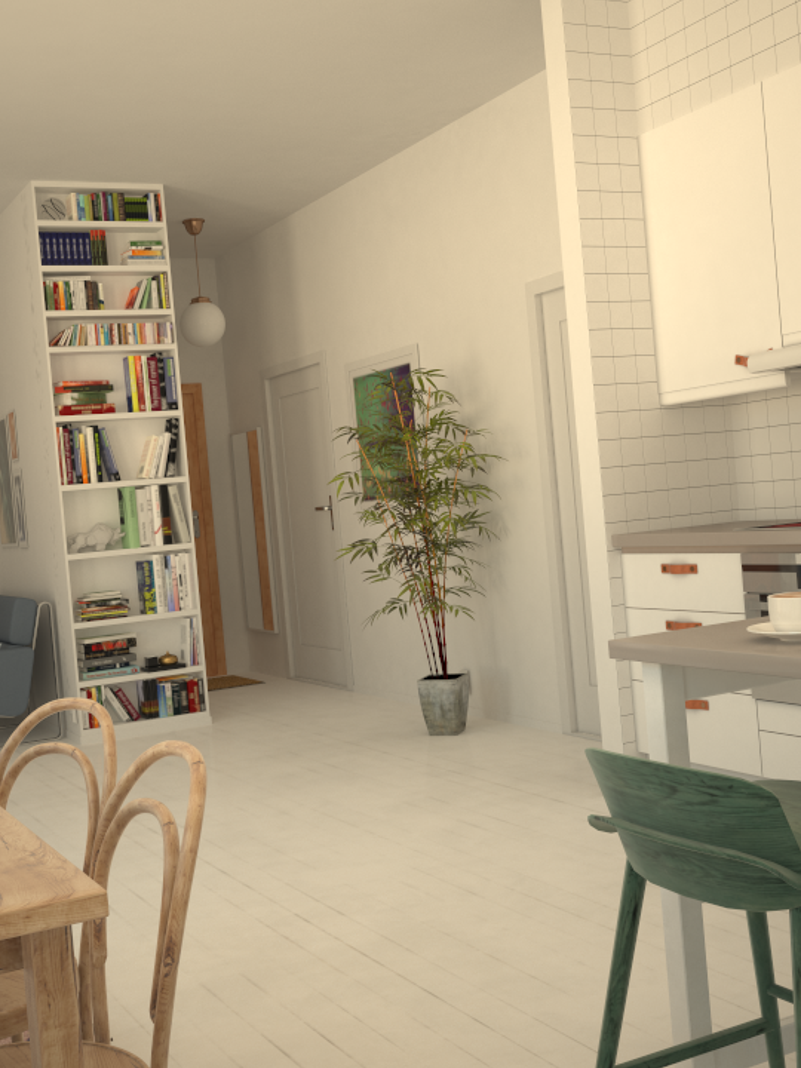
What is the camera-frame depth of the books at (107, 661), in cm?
693.8
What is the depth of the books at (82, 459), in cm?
689.7
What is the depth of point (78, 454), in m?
6.876
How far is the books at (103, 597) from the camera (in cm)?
693.5
